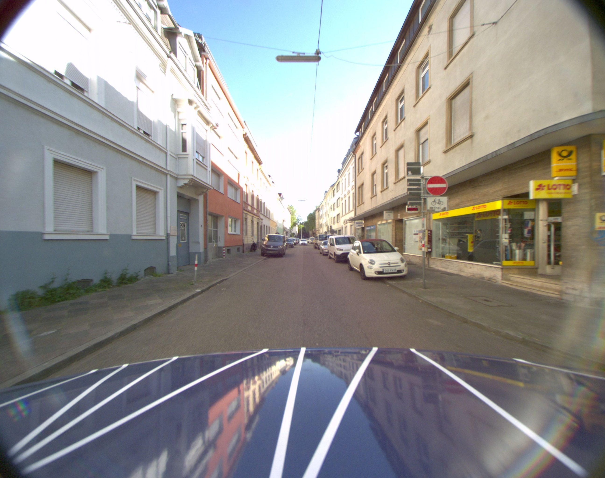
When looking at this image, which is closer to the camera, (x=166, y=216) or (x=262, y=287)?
(x=262, y=287)

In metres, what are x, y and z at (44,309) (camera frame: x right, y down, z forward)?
(-5.59, 1.47, 4.59)

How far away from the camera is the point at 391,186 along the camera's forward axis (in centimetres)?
1474

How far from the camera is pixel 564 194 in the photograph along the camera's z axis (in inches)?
179

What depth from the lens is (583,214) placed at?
4.48 meters

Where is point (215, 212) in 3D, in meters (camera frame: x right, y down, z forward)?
(-5.66, -1.82, 13.57)

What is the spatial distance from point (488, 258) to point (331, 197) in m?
40.7

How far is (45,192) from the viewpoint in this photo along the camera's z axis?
4.79 m

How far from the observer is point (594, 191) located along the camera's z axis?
172 inches

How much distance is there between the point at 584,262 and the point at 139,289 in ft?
37.3

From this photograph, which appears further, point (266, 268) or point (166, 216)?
point (266, 268)

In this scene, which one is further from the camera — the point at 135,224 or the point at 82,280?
the point at 135,224

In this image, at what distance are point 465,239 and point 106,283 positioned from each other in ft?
44.7

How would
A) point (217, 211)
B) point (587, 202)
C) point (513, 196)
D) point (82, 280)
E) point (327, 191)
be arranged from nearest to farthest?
point (587, 202), point (82, 280), point (513, 196), point (217, 211), point (327, 191)

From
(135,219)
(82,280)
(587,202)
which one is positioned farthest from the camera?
(135,219)

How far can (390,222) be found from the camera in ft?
48.4

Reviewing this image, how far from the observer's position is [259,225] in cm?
2768

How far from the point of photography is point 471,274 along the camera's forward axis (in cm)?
754

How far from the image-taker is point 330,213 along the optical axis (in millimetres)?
50467

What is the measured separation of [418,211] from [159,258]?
1202 cm

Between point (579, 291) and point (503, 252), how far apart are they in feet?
6.39

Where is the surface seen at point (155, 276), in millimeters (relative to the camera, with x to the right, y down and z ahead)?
(-5772, 1366, 8249)

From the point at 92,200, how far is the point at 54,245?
5.26 ft
